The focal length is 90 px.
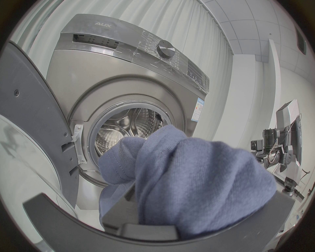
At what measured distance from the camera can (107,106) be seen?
0.663 ft

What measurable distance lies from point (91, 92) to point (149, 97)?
162 millimetres

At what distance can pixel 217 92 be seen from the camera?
1501 millimetres

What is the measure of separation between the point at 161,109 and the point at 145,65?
143mm

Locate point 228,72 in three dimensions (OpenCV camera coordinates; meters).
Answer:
(1.838, -1.381, 1.570)

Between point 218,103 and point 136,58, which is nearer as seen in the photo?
point 136,58

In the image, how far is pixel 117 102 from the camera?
211 mm

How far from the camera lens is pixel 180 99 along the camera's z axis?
12.02 inches

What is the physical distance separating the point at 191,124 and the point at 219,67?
1.842m

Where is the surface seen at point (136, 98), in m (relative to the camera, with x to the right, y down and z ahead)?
(-0.061, -0.078, 0.235)

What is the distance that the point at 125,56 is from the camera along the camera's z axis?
16.7 centimetres

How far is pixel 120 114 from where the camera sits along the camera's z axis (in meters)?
0.493

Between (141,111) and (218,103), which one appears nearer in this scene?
(141,111)

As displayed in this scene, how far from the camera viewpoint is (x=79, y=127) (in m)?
0.178

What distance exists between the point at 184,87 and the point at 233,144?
7.879ft

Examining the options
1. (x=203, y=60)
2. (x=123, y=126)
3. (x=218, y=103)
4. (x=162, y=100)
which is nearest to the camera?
(x=162, y=100)

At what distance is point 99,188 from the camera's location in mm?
253

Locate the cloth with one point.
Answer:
[197, 180]
